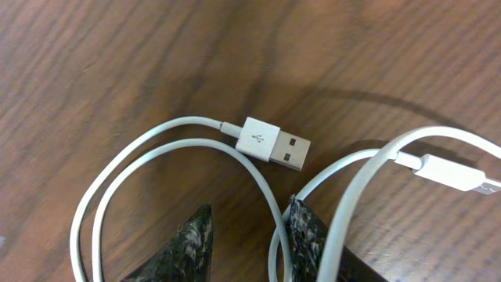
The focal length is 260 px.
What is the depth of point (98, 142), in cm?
11.3
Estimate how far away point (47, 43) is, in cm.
12.0
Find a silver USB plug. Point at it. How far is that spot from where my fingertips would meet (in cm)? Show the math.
Where the fingertips would meet: at (247, 233), depth ≈ 9.5 cm
Silver USB plug: at (291, 147), depth ≈ 9.5 cm
Forward = object depth − fingertip depth = 9.5 − 9.5 = 0.0 cm
Right of the fingertips ≈ 1.6 cm
Down from the fingertips ≈ -3.2 cm
Total distance = √(forward² + right² + down²) = √(0.0² + 1.6² + (-3.2)²) = 3.6 cm
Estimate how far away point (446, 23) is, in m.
0.09
